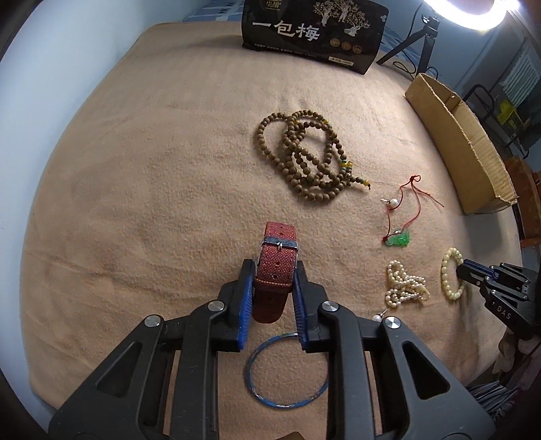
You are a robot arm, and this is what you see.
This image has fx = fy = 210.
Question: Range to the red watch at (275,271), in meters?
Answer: 0.101 meters

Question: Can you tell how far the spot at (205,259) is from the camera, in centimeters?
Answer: 14.9 centimeters

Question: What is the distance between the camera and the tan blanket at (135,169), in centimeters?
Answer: 16.6 centimeters

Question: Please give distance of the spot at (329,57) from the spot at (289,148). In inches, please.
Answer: 9.5 inches

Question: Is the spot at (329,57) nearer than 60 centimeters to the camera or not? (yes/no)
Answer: yes

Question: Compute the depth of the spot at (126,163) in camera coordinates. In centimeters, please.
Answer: 16.6 centimeters

